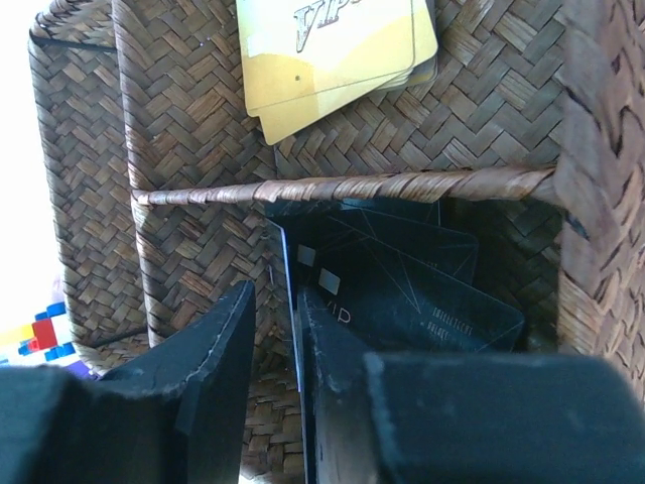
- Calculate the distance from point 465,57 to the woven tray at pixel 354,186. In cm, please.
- It's about 8.8 centimetres.
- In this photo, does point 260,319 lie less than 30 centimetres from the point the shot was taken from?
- Yes.
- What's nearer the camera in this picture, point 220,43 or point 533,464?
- Point 533,464 is in front.
